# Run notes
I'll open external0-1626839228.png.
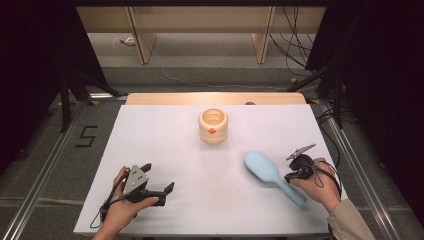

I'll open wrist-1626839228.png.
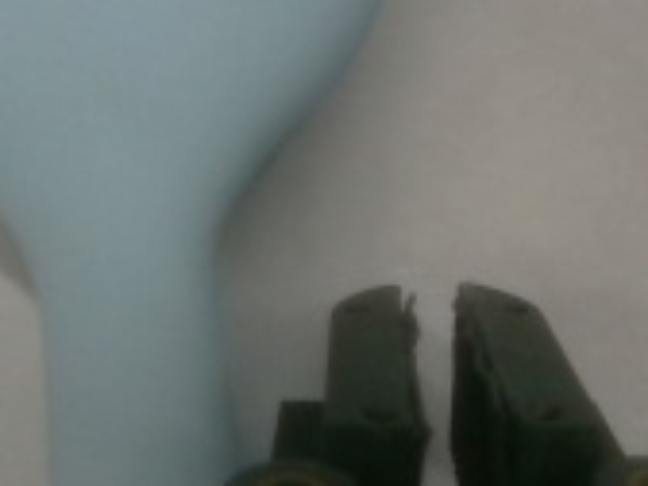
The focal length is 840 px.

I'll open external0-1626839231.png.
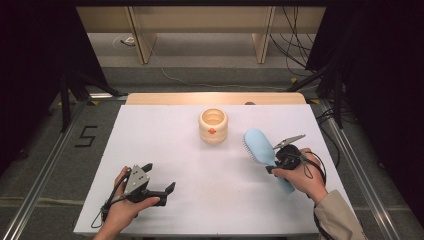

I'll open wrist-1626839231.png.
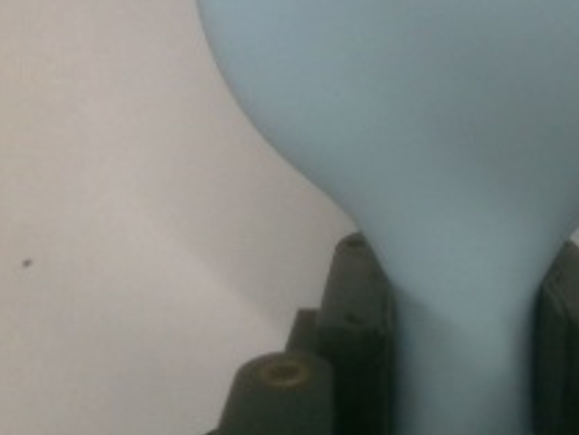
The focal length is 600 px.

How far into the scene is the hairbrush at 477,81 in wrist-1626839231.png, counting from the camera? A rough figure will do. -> Maybe 0.07 meters.
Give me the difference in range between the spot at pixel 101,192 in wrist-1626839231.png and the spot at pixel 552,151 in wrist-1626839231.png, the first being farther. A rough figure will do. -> Something like 0.11 meters.
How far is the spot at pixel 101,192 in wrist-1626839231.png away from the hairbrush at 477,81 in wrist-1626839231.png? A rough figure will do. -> Somewhere around 0.13 meters.
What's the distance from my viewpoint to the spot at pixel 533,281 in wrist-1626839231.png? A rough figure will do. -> About 0.08 meters from the camera.
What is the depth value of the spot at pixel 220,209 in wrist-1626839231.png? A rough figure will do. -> About 0.17 meters from the camera.
